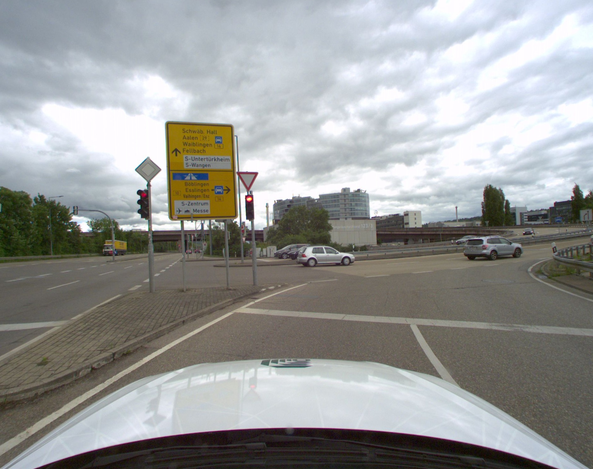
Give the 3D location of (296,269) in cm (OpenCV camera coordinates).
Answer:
(-9, 219, 1897)

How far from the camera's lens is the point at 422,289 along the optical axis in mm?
9917

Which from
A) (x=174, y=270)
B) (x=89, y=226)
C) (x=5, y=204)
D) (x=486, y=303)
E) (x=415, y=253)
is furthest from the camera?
(x=89, y=226)

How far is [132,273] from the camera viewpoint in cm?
1833

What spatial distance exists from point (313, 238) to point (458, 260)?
32554 millimetres

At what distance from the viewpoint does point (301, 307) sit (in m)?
7.20

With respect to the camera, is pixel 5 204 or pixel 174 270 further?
pixel 5 204

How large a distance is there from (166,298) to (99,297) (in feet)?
8.89

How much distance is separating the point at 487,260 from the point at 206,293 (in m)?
20.3

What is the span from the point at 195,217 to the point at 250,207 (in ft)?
6.71

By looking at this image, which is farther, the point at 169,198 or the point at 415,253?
the point at 415,253

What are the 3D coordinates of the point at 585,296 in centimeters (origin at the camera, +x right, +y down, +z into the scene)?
(758, 161, 831)

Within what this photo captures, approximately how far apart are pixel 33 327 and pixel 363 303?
7157 mm

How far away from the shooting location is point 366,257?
28.0m

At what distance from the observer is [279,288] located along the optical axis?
10574 millimetres

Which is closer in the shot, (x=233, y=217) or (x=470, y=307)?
(x=470, y=307)

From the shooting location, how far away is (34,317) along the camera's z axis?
6.52 meters

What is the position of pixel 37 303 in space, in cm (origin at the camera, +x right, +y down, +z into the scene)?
(-744, 196, 822)

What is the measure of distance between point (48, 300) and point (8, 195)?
149ft

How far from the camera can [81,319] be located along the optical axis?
5.65 meters

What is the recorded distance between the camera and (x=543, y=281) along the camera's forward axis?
11.1m

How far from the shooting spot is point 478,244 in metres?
21.8

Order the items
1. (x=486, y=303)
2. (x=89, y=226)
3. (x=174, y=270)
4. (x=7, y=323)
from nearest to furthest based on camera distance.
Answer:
(x=7, y=323), (x=486, y=303), (x=174, y=270), (x=89, y=226)
